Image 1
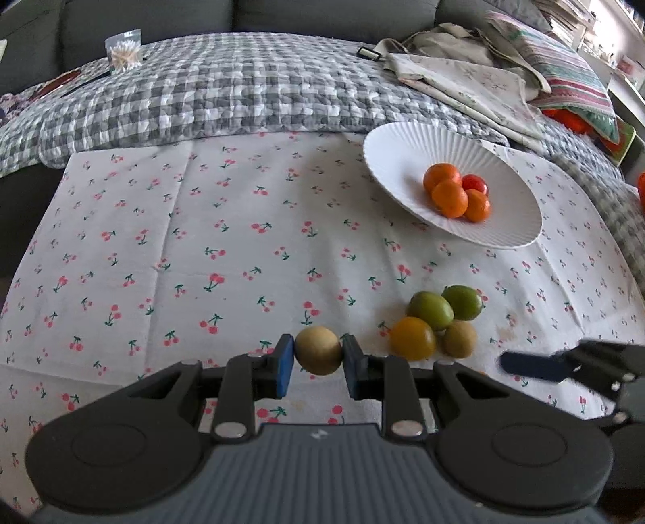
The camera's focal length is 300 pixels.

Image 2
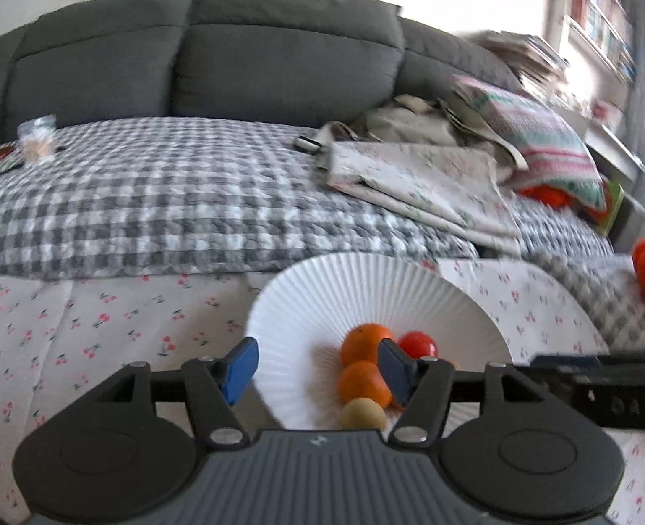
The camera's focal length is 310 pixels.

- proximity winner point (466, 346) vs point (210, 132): Point (466, 346).
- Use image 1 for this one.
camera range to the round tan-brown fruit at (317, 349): 13 centimeters.
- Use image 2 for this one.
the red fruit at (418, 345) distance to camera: 23 centimeters.
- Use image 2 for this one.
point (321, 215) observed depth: 35 centimeters.
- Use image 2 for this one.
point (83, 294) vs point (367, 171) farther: Point (367, 171).
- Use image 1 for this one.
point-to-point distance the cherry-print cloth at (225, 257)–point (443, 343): 18 centimeters.
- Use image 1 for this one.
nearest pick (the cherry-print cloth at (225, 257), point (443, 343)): Point (443, 343).
